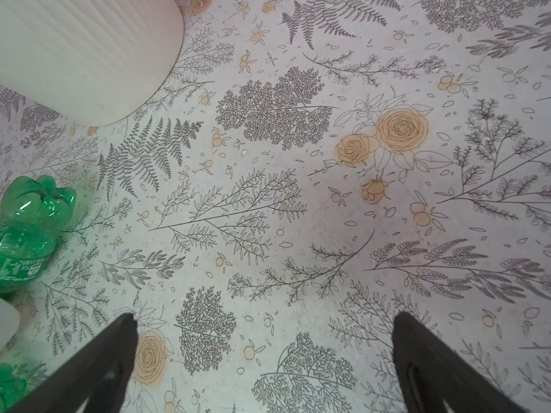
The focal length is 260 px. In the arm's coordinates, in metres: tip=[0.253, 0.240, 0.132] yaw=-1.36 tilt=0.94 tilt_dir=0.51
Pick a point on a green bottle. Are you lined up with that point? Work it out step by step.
Green bottle: pixel (20, 239)
Spot straight below the gripper: (320, 315)
Offset right in the image ≈ -0.294 m
Offset up in the image ≈ 0.065 m
Image right, in the arm's axes = (cos(yaw), sin(yaw)) = (cos(-1.36), sin(-1.36)) = (0.209, -0.978)
Image up, in the arm's axes = (-sin(yaw), cos(yaw)) = (0.978, 0.209)
Move = offset right · image right + offset up · image up = -0.294 · (0.209, -0.978) + 0.065 · (0.978, 0.209) = (0.002, 0.301) m
Target = tip + move = (0.253, 0.240) + (0.002, 0.301) = (0.255, 0.541) m
Distance to move = √(0.002² + 0.301²) = 0.301 m
Lined up (within 0.02 m)? 0.301 ≥ 0.02, so no
